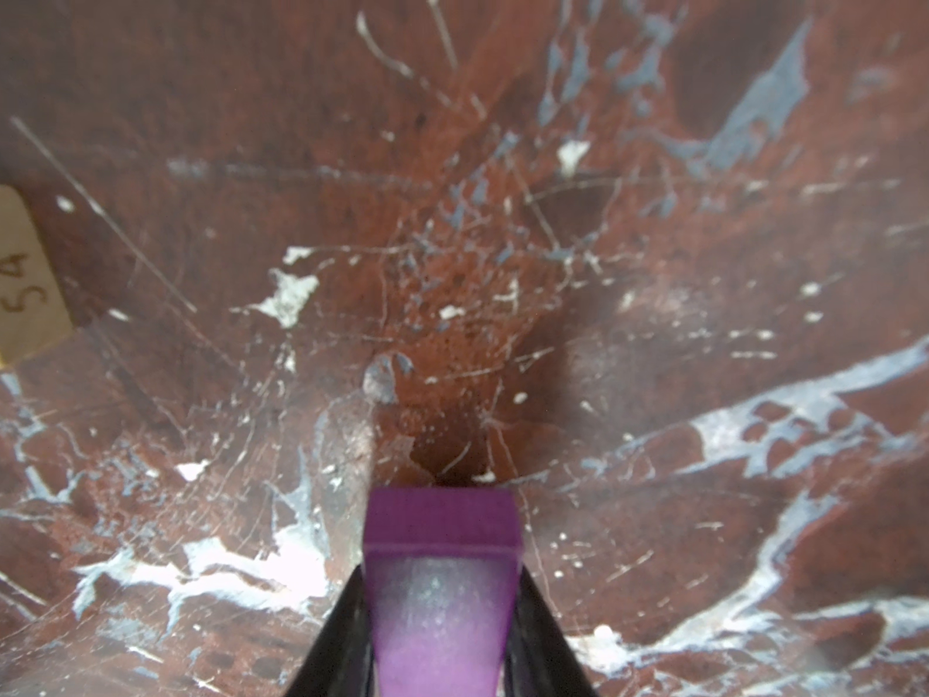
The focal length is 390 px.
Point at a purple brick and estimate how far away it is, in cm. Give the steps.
Location: (442, 530)
Opposite edges: (367, 595), (514, 595)
Span in the image = 514 - 367 = 147 px
True span ≈ 2.9 cm
Depth = focal length * true span / span in the image = 390 * 2.9 / 147 = 7.7 cm
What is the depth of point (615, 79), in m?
0.06
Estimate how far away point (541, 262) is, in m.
0.07
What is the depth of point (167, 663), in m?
0.13
